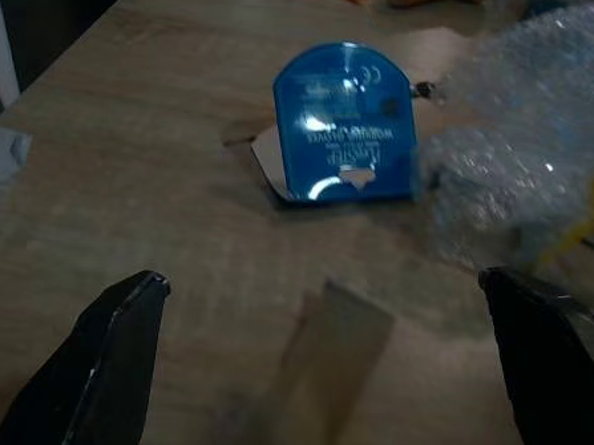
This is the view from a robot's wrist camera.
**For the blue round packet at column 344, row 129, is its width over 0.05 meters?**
Yes.

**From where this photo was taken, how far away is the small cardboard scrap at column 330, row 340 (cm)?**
~19.9 centimeters.

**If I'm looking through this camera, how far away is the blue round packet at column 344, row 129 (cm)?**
~26.3 centimeters.

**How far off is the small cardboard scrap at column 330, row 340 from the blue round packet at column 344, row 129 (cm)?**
~10.9 centimeters.

